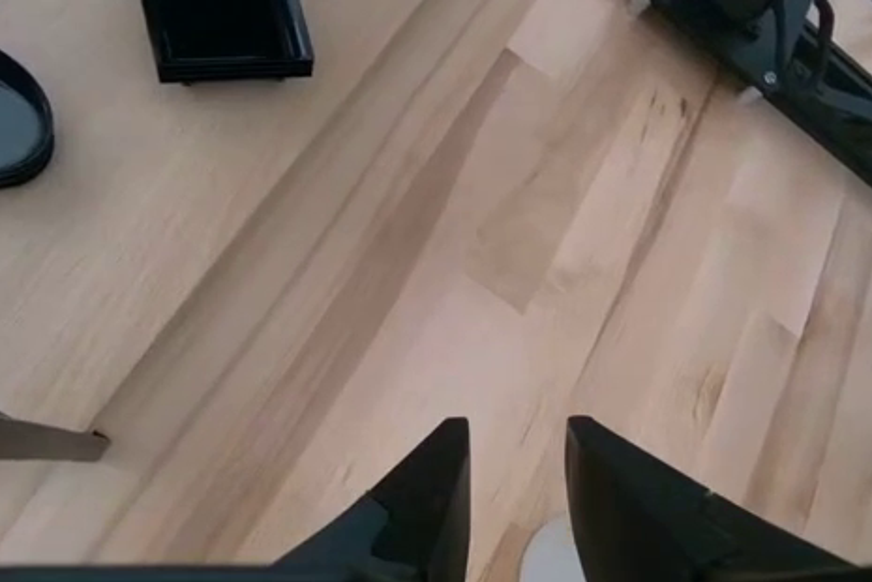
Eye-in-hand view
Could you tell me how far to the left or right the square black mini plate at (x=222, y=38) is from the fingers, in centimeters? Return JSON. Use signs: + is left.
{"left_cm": 11.4}
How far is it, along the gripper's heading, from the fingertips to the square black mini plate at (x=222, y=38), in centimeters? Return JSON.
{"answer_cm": 18.6}
